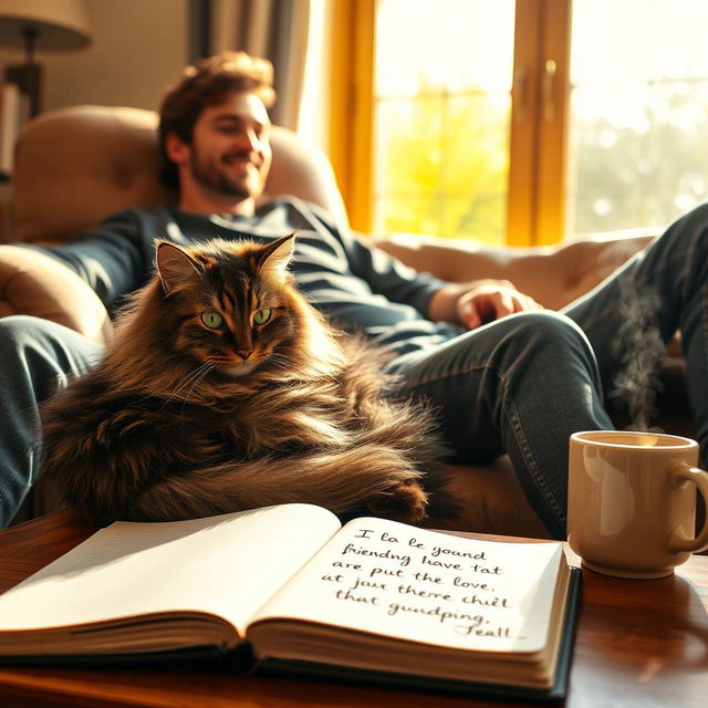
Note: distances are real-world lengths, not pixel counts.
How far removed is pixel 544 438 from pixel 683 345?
46cm

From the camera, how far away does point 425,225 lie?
11.0 ft

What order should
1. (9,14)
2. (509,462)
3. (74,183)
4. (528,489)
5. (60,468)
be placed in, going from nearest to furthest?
(60,468), (528,489), (509,462), (74,183), (9,14)

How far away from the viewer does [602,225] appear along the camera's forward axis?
122 inches

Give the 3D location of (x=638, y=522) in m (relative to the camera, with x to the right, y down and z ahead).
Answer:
(0.27, 0.16, 0.77)

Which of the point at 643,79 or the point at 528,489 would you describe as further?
the point at 643,79

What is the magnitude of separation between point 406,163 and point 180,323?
2.46 metres

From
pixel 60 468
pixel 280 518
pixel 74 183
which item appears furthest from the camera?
pixel 74 183

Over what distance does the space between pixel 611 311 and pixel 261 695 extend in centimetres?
120

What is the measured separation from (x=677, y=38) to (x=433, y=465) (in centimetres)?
247

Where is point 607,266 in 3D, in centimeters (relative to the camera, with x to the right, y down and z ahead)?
(70, -24, 222)

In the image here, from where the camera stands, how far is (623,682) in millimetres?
591

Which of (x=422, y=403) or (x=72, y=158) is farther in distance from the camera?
(x=72, y=158)

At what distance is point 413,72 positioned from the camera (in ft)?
10.8

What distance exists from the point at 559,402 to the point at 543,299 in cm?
110

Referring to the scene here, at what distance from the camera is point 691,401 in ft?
4.54

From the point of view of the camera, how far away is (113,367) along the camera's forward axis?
1079 mm

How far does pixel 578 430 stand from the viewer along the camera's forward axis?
116cm

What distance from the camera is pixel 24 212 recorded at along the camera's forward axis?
2.19 meters

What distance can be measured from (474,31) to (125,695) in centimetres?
305

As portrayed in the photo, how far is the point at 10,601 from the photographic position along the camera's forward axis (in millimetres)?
671

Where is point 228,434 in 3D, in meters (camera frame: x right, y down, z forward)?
(-0.16, 0.10, 1.02)
